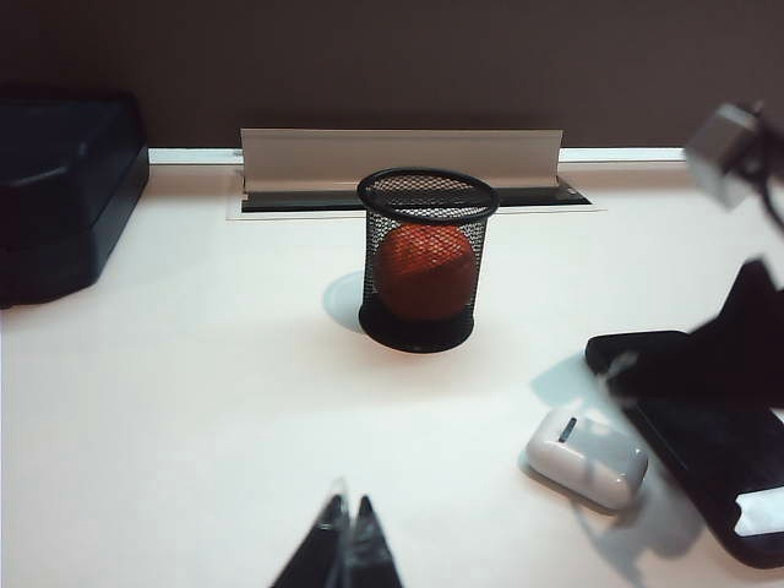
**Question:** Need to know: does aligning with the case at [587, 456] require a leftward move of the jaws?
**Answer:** no

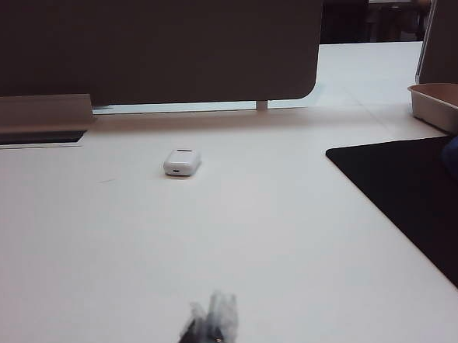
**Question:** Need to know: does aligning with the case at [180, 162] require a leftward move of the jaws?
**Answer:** yes

